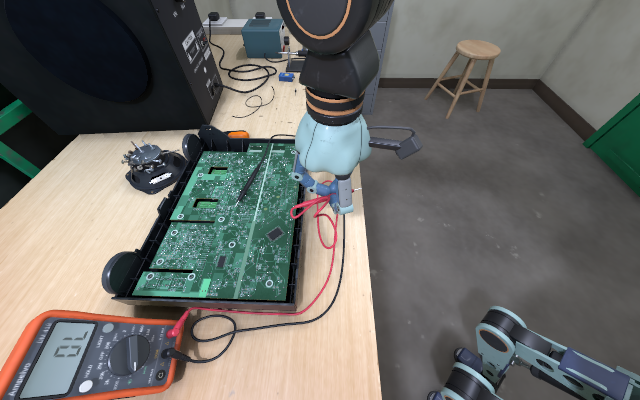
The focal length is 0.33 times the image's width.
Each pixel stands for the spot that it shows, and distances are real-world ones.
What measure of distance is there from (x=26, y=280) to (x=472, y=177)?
1874 millimetres

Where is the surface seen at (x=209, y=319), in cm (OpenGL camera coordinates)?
(-15.8, -17.0, -32.8)

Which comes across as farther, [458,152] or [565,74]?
[565,74]

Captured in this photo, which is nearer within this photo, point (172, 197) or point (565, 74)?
point (172, 197)

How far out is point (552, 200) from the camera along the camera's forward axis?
1.386m

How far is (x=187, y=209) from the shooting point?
16.13 inches

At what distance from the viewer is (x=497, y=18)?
69.21 inches

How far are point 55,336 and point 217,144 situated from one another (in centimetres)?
40.7

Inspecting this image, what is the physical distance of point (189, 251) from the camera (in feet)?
1.186

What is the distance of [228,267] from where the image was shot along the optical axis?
0.345 meters

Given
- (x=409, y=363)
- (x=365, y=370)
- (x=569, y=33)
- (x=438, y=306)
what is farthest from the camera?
(x=569, y=33)

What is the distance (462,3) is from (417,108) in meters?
0.750

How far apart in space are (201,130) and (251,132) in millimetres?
120

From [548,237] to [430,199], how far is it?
617mm

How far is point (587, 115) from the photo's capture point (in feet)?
5.592

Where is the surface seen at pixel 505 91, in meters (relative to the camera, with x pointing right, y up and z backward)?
(1.731, 1.013, -2.144)

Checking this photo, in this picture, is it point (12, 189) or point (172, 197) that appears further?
point (12, 189)

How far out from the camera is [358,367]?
29.3cm

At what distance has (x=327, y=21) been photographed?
0.153m

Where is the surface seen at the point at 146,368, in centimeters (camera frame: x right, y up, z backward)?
(-19.6, -19.0, -26.0)

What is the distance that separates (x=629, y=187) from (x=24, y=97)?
108.56 inches

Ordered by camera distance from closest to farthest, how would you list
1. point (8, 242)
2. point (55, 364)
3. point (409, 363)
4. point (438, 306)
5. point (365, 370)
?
point (55, 364), point (365, 370), point (8, 242), point (409, 363), point (438, 306)

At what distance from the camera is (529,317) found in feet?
3.305
